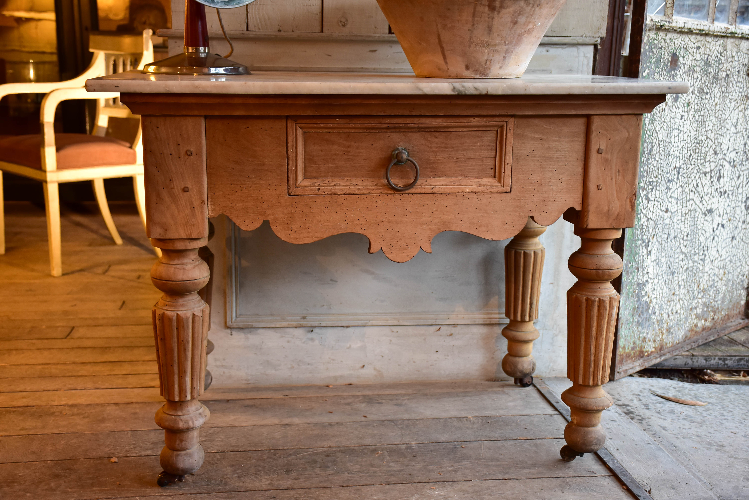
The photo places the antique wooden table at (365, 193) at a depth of 2.0 m.
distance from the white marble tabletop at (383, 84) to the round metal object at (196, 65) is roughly 0.4 m
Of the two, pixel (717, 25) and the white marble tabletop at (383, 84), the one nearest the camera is the white marble tabletop at (383, 84).
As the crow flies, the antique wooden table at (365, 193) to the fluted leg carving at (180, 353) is 0.5 m.
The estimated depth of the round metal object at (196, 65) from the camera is 2.1 m.
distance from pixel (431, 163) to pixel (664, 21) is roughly 0.9 m
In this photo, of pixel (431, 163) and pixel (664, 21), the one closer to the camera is pixel (431, 163).
